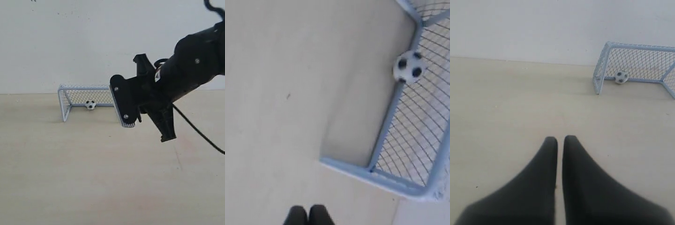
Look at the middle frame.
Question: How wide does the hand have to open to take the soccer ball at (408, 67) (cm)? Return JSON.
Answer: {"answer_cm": 3.5}

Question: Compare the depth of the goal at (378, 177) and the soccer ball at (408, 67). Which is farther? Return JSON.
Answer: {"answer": "soccer ball"}

